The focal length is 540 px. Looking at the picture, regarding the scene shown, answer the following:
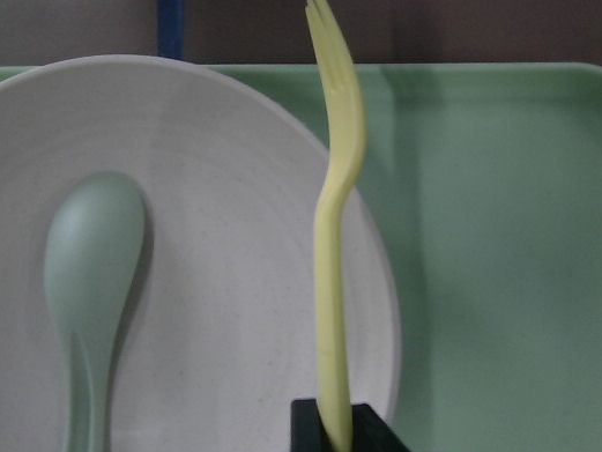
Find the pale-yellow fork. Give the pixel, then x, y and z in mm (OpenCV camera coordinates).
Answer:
(332, 229), at (9, 1, 157)

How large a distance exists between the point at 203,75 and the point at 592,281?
0.163 meters

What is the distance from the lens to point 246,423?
0.657ft

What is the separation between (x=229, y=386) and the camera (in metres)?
0.202

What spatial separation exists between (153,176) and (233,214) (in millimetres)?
35

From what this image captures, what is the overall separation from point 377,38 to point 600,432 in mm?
172

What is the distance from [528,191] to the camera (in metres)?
0.207

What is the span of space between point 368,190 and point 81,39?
134mm

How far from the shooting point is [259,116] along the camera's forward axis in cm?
19.3

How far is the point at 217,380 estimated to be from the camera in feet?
0.664

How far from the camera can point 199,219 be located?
20.7cm

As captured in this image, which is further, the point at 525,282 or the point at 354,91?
the point at 525,282

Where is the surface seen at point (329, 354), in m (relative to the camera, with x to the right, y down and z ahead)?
(0.008, 0.036, 0.152)

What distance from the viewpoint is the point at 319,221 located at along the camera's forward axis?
0.515 ft

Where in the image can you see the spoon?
(87, 297)

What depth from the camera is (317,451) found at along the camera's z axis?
0.394 feet

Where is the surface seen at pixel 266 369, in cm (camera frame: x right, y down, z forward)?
(-1.3, 5.4, 20.2)

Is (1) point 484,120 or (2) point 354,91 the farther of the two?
(1) point 484,120

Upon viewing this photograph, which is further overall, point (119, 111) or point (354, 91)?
point (119, 111)
